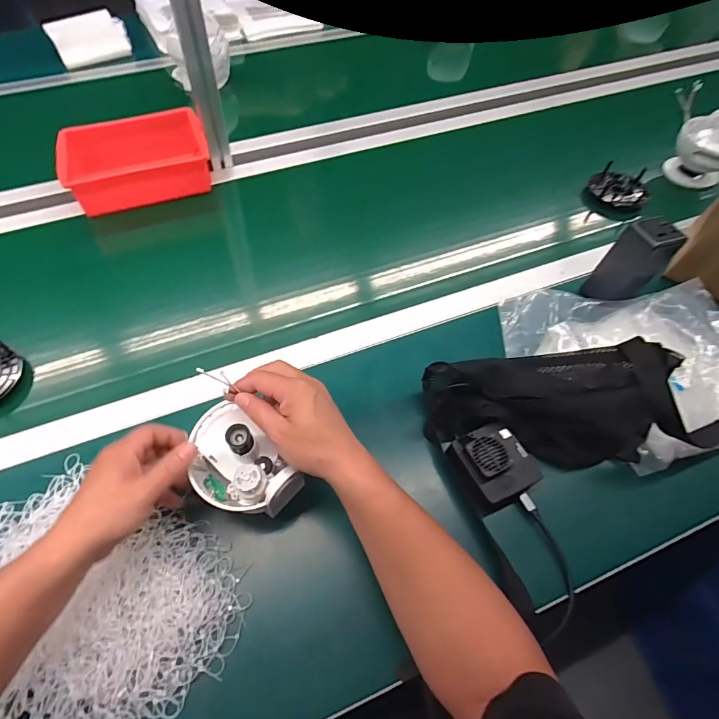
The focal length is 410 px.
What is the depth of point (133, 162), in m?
0.713
